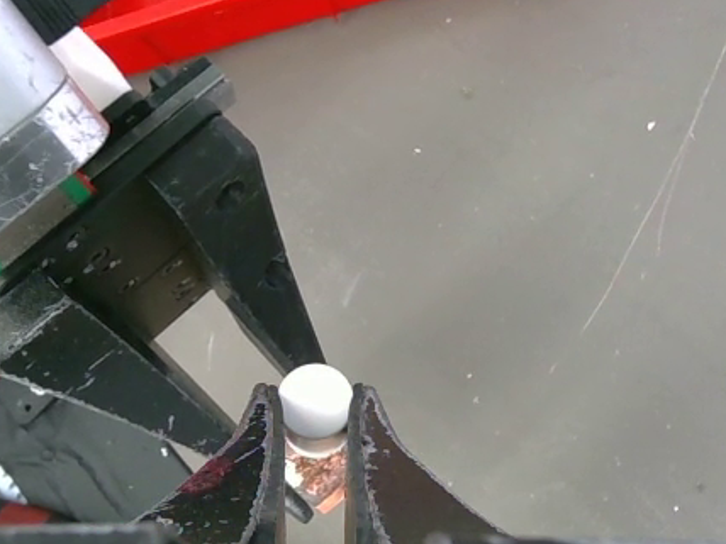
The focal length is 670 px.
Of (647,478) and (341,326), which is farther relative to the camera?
(341,326)

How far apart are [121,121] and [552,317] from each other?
1.185 feet

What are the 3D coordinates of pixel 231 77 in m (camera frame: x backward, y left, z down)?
(-0.548, 0.108, -0.159)

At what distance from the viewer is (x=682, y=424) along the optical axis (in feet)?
1.365

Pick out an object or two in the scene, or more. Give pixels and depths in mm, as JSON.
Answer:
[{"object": "white cap", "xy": [312, 400], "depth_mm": 131}]

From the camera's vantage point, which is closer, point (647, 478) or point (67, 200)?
point (67, 200)

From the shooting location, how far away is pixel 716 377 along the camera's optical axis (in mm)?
419

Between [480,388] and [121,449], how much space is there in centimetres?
27.0

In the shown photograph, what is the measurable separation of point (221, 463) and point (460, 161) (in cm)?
41.7

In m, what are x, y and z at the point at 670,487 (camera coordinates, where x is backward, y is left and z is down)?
(-0.409, -0.191, 0.134)

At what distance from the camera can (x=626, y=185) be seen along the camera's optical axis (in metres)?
0.460

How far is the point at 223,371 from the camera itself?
19.26 inches

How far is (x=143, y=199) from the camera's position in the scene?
0.482 ft

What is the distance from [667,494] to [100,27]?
0.509 metres

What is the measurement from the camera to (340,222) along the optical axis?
0.498 m

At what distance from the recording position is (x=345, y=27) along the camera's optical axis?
53.5 cm

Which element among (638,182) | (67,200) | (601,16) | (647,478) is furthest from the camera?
(601,16)

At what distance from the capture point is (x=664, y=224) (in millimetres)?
448
